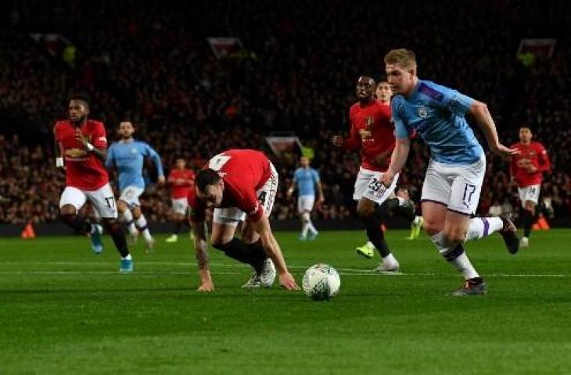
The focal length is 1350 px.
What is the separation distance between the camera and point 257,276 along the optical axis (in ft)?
48.0

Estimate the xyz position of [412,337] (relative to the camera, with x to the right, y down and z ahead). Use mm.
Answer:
(888, 1046, 9422)

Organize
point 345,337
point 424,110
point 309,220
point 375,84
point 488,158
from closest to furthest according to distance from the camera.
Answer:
point 345,337, point 424,110, point 375,84, point 309,220, point 488,158

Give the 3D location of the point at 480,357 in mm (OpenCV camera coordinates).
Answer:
(1197, 1043, 8273)

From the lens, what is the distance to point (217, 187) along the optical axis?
40.5 feet

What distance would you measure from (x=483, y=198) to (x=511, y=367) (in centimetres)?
3264

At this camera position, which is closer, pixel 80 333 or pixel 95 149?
pixel 80 333

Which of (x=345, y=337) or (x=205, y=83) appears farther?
(x=205, y=83)

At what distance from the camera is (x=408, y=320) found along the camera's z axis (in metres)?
10.6

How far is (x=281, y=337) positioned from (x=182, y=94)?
37136 millimetres

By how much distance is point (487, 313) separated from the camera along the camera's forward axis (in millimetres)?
11039

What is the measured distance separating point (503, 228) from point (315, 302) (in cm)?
289

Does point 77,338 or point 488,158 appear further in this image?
point 488,158

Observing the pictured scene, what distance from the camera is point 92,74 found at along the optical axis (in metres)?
46.6

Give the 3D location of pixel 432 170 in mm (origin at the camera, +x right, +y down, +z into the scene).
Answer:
(1451, -166, 13281)

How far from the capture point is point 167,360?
8336 mm

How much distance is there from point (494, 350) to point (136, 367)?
2.29 m

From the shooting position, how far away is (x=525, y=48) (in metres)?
49.2

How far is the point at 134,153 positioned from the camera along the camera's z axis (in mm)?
28484

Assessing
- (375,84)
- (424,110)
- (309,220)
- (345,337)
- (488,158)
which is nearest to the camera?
(345,337)

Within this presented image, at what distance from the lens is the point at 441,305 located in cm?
1187

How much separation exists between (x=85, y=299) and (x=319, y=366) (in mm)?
5741

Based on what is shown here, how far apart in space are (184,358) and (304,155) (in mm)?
34766
